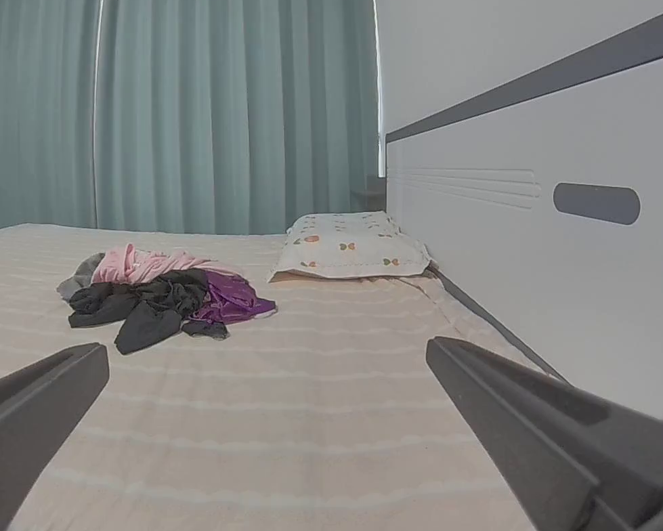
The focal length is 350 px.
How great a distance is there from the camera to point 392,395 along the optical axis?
50.5cm

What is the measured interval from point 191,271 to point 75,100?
181.5cm

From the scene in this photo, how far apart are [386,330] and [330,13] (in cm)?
175.1

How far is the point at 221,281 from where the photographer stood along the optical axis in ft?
2.52

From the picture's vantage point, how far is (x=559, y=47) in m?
0.40

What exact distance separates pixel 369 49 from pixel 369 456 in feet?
6.21

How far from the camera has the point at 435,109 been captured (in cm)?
93.5

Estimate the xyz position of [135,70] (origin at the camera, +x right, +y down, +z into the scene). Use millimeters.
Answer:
(-1124, -1095, 1597)

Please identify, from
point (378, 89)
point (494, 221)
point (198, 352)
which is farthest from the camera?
point (378, 89)

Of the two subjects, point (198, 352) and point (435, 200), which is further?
point (435, 200)

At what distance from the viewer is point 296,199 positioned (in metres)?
1.91

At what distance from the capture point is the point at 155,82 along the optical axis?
1.63 metres

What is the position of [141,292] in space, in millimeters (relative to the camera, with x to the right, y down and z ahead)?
(-408, 76, 707)

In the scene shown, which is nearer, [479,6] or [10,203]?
[479,6]

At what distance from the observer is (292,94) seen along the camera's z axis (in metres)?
1.74

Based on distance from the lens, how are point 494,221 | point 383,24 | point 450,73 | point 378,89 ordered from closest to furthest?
point 494,221 < point 450,73 < point 383,24 < point 378,89

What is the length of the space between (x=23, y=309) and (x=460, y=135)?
1.08 m

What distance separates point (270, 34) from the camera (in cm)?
161.6

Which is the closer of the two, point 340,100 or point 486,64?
point 486,64

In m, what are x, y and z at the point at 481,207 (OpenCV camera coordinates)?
(0.314, -0.107, 0.713)

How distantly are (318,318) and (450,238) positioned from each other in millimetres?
387

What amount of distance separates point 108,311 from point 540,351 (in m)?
0.77

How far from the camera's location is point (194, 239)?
144.4 centimetres
